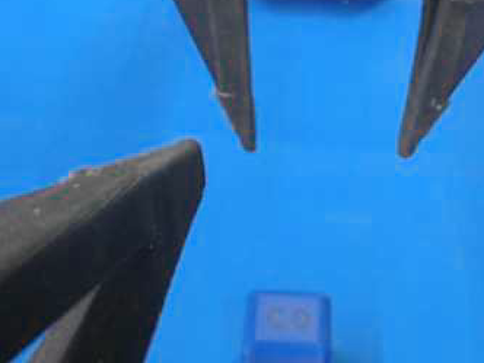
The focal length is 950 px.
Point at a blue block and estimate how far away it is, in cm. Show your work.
Position in the image: (286, 343)
Endpoints: (244, 347), (330, 347)
Apparent size = 330 − 244 = 86 px
Physical size ≈ 3.8 cm
Depth = focal length × physical size ÷ apparent size = 950 × 3.8 ÷ 86 = 42.0 cm
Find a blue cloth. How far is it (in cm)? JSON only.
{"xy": [53, 63], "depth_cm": 64.7}
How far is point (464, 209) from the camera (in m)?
0.581
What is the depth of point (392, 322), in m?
0.503
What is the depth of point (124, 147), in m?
0.586
